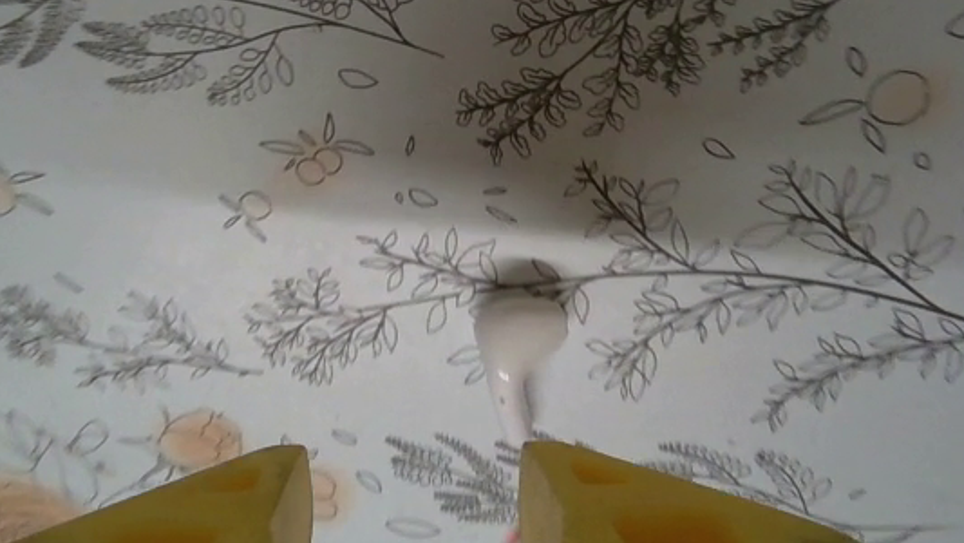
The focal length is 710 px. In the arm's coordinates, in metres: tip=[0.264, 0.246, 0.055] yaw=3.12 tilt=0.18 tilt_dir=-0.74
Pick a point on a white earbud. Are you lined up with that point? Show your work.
White earbud: at (519, 332)
Where the gripper would land: (442, 322)
Error right in the image ≈ 0.015 m
Error up in the image ≈ -0.002 m
Image right, in the arm's axes = (cos(yaw), sin(yaw)) = (cos(3.12), sin(3.12)) = (-1.000, 0.022)
Image up, in the arm's axes = (-sin(yaw), cos(yaw)) = (-0.022, -1.000)
Move = error right × image right + error up × image up = 0.015 × (-1.000, 0.022) + (-0.002) × (-0.022, -1.000) = (-0.015, 0.002) m
New position = tip + move = (0.264, 0.246) + (-0.015, 0.002) = (0.249, 0.248) m
Distance to move = √((-0.015)² + 0.002²) = 0.015 m
Lined up (within 0.02 m)? 0.015 < 0.02, so yes
